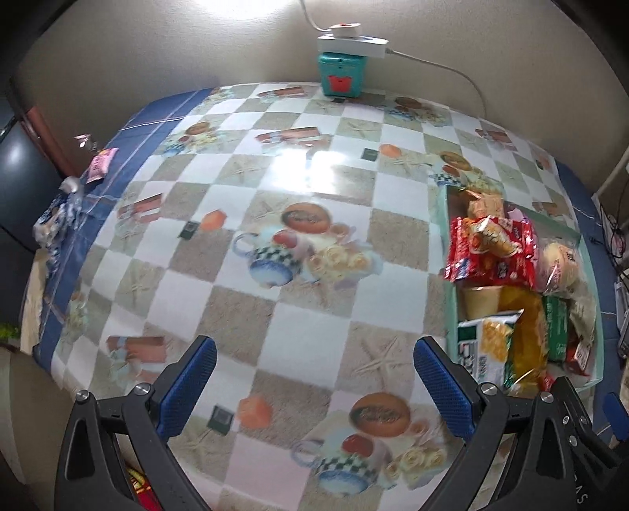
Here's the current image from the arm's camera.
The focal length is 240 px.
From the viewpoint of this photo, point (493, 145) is 307mm away.
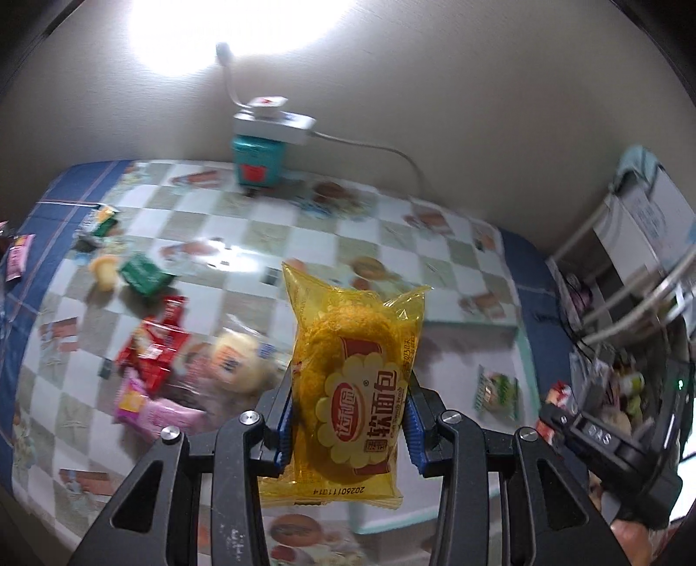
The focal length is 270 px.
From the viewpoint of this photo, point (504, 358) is 357mm away.
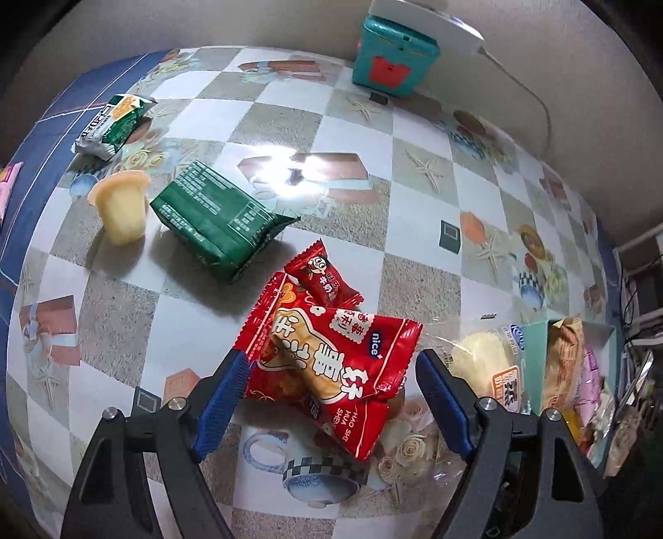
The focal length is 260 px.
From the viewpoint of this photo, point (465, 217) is 194mm away.
